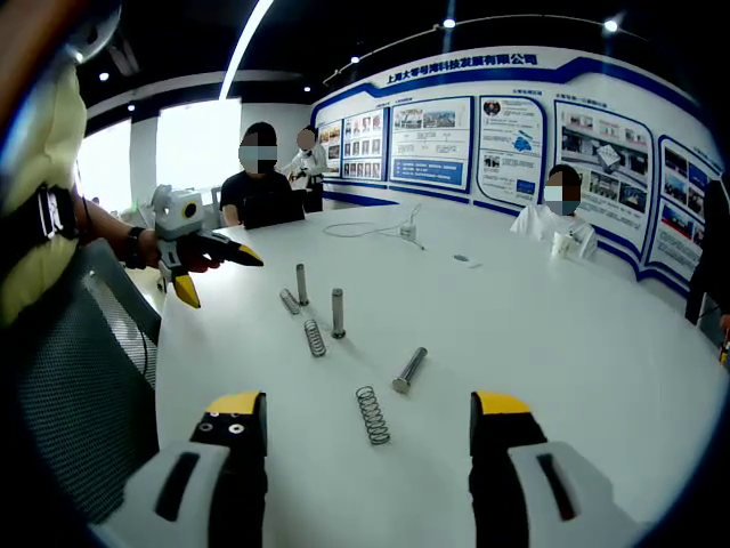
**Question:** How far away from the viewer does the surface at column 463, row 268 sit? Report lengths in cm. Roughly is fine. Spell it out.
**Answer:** Forty-seven centimetres.

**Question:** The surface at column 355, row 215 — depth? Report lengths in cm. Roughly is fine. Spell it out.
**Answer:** Ninety-four centimetres.

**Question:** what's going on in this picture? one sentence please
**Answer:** a gripper is held over a white table with metal springs and pins on it, while a few people sit or stand around a room with display boards on the wall.

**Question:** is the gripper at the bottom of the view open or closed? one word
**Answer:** open

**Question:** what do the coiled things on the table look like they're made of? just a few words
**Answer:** metal, probably steel wire

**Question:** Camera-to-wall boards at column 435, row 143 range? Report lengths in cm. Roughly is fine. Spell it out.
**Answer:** Two hundred twenty-four centimetres.

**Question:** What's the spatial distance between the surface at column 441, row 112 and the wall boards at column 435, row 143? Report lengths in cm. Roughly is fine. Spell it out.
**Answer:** Thirty-eight centimetres.

